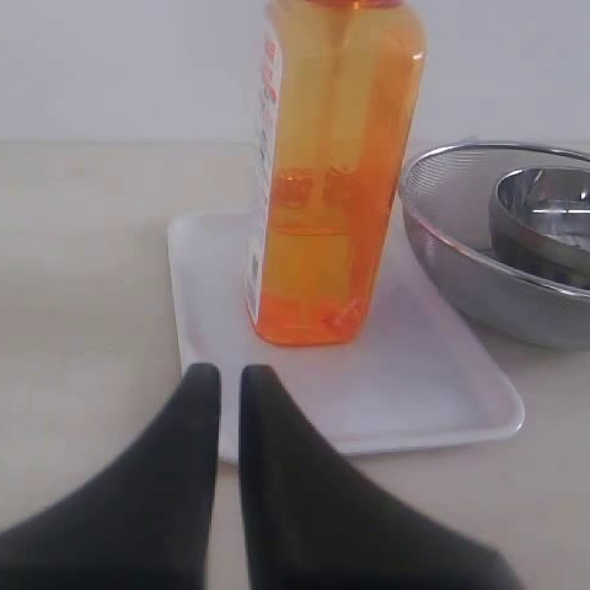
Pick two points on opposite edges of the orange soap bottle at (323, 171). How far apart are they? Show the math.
Real size ≈ 7.6 cm
Edge pixels: (260, 166), (398, 177)
Size in pixels = √((398 - 260)² + (177 - 166)²) = 138 px
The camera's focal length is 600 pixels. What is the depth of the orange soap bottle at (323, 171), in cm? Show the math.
Distance = focal length × real size / size in pixels = 600 × 7.6 / 138 = 33.0 cm
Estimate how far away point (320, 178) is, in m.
0.33
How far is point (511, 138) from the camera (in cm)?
72.3
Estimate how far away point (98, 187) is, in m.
0.58
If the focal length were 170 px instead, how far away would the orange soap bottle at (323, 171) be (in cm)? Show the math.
Distance = focal length × real size / size in pixels = 170 × 7.6 / 138 = 9.4 cm
